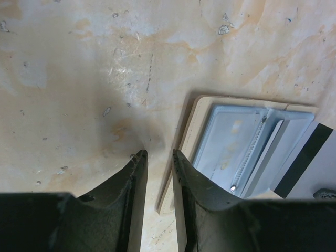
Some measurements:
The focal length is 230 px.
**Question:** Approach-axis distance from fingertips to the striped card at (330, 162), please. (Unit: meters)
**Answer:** 0.019 m.

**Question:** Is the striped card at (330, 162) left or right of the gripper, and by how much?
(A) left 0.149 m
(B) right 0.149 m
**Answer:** (B)

